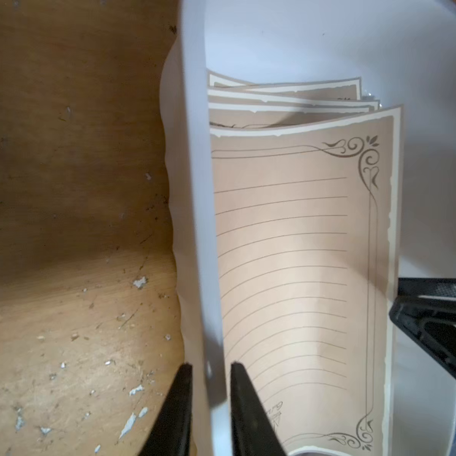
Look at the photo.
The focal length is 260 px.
How far apart are the fingertips and the paper at (x=307, y=182)? In cm, please.
13.6 centimeters
